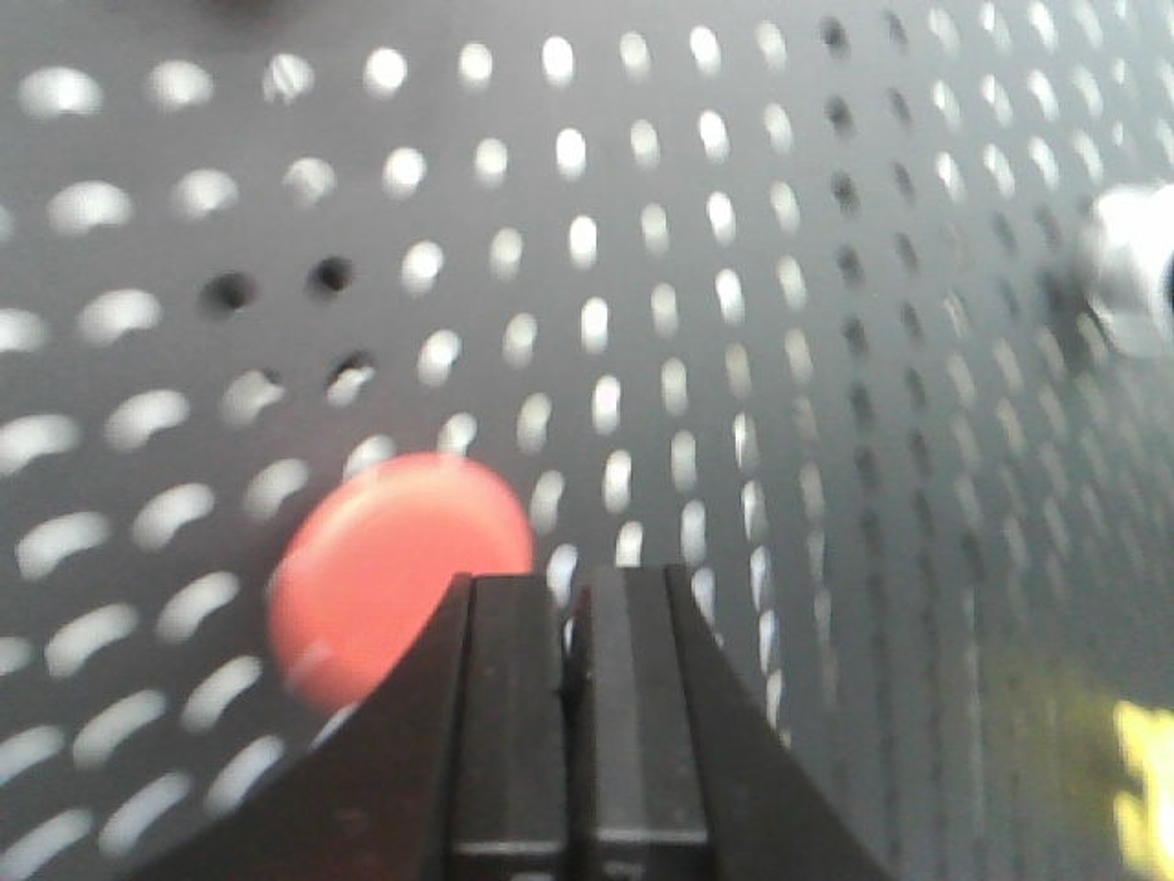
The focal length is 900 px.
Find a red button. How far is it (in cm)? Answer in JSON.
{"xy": [369, 568], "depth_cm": 15.0}
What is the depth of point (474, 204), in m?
0.171
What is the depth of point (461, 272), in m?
0.173
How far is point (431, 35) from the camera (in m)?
0.165
